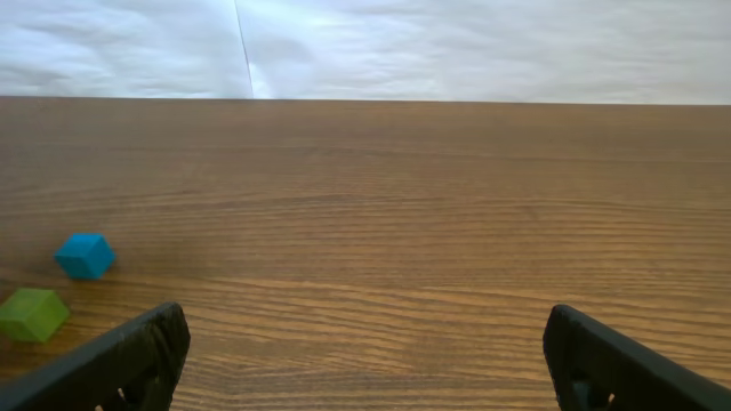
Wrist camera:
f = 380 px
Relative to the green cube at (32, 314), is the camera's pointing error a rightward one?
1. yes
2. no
1.

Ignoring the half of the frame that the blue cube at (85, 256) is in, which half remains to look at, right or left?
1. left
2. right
2.

